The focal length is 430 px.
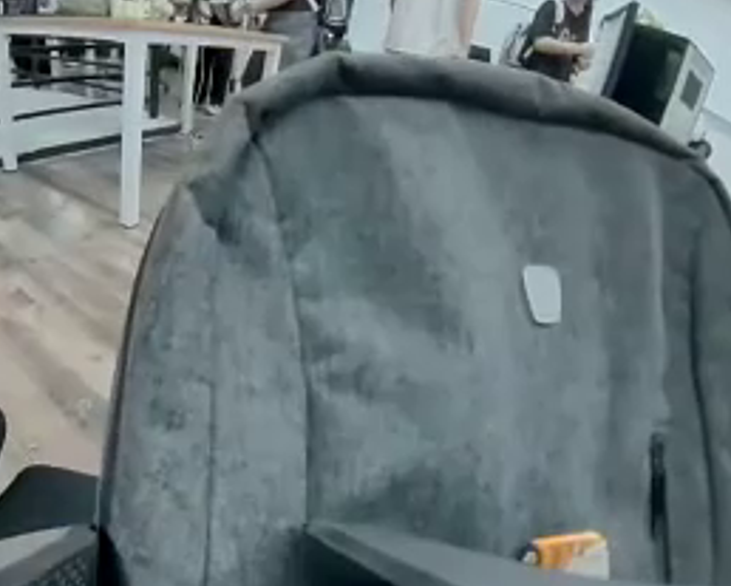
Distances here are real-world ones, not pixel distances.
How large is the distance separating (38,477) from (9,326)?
33.74 inches

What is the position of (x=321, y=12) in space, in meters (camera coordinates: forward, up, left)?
(1.944, 1.388, 0.132)

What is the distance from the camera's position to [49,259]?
44.24 inches

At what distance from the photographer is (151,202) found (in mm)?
1663

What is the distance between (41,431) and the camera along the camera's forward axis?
0.669m

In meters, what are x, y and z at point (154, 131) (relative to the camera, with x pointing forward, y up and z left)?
(2.476, 1.107, 1.321)

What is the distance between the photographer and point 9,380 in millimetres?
723

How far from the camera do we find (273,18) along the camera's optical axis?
191.4 cm

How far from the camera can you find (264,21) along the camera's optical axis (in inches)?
75.28

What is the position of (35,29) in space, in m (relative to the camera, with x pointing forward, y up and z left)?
(1.159, 1.077, 1.168)

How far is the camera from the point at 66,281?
1.061 metres

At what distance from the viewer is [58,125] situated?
2.015m

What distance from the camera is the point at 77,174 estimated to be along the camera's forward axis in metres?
1.704
